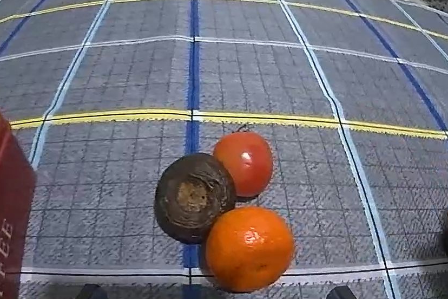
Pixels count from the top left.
Does the orange seen at column 249, row 248 come in narrower than 7cm? Return JSON.
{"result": true}
The dark brown wrinkled fruit seen at column 195, row 196 stays where it is. Does the orange seen at column 249, row 248 need to move up or down in the image to get there? Return JSON.
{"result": "up"}
Picture-wise, is the red tomato seen at column 244, row 164 up or down from the orange seen at column 249, row 248? Return JSON.
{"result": "up"}
